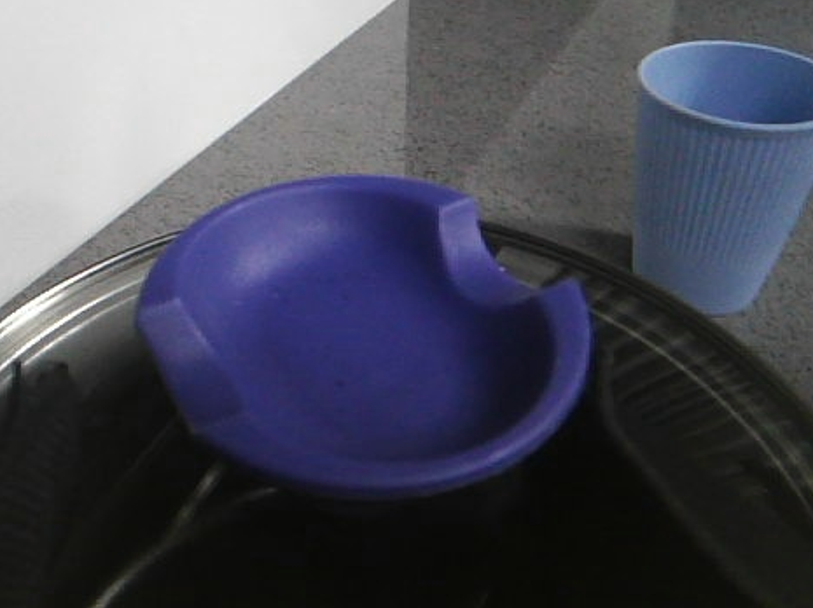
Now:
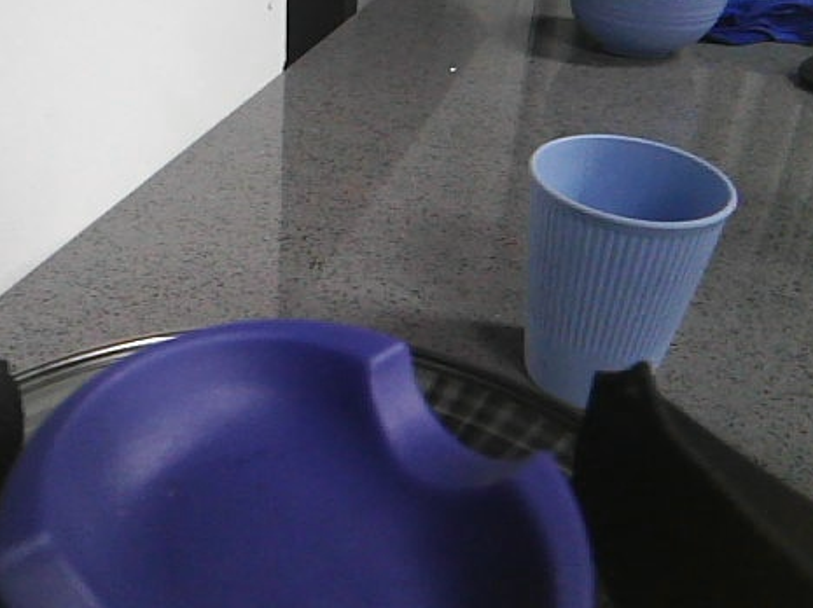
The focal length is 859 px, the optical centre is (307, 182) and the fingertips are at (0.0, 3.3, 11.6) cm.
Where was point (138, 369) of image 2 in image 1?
[254, 204]
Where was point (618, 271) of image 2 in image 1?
[721, 173]
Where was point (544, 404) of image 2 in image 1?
[615, 276]
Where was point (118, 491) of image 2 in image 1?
[234, 288]
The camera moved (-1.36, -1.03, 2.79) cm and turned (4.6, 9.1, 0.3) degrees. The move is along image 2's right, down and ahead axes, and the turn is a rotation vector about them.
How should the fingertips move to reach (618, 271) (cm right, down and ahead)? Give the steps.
In image 1: (721, 173)
Lens distortion: small
Corrected for the turn = (721, 173) rotated by (-4.6, -9.1, -0.3) degrees = (564, 239)
Shift in x = 564 − 618 = -54 px
Pixels from centre = 564 − 307 = 257 px
Depth = (focal length × move right − pixels from centre × move ahead) ÷ shift = (859 × (-1.36) − 257 × 2.79) ÷ (-54) = (-1168.24 − 717.03) ÷ (-54) = -1885.27 ÷ (-54) = 34.9 cm
Right of the camera = (x − centre x) × depth ÷ focal length = (618 − 307) × 34.9 ÷ 859 = 12.6 cm
Down from the camera = (y − centre y) × depth ÷ focal length = (271 − 182) × 34.9 ÷ 859 = 3.6 cm
From the fingertips = (right, down, depth) − fingertips = (12.6, 3.6, 34.9) − (0.0, 3.3, 11.6) = (12.6, 0.3, 23.3) cm
Between the fingers? no
